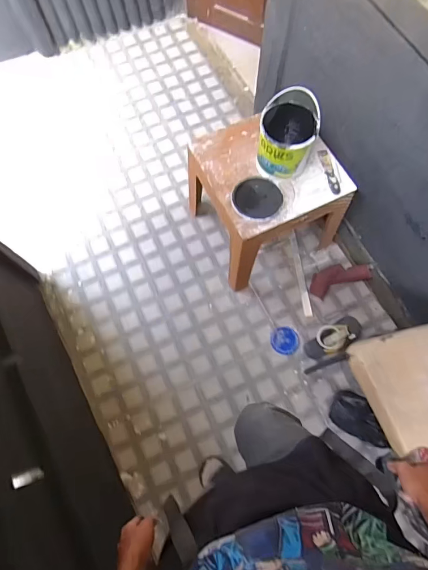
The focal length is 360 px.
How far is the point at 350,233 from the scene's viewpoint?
1.536 metres

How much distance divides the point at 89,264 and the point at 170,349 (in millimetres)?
550

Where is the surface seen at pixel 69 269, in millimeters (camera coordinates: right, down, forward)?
(-657, -71, 1653)

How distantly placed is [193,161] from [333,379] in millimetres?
1003

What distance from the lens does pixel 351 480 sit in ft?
1.513

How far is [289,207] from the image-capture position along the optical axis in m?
1.239

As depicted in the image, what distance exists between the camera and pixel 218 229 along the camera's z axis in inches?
66.84

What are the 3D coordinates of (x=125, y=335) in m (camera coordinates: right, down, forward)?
(-0.376, 0.213, 1.546)

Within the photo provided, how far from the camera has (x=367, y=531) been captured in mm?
363

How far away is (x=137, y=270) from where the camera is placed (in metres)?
1.638

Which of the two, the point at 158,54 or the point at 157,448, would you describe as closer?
the point at 157,448

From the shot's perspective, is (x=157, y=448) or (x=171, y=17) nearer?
(x=157, y=448)

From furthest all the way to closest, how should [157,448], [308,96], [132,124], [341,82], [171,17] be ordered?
[171,17] > [132,124] > [157,448] > [341,82] > [308,96]

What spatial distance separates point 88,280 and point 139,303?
0.262 meters

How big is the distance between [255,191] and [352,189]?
32.8 cm

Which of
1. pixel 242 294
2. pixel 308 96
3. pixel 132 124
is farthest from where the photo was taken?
pixel 132 124

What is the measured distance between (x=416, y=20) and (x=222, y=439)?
4.651ft

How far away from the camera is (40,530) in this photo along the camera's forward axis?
2.406 feet

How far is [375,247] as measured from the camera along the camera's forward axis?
1.461m

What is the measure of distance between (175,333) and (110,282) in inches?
15.15

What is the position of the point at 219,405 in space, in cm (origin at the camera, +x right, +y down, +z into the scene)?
(2.1, 47.8, 143.9)

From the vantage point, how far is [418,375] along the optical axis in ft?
3.339

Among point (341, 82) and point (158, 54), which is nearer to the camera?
point (341, 82)
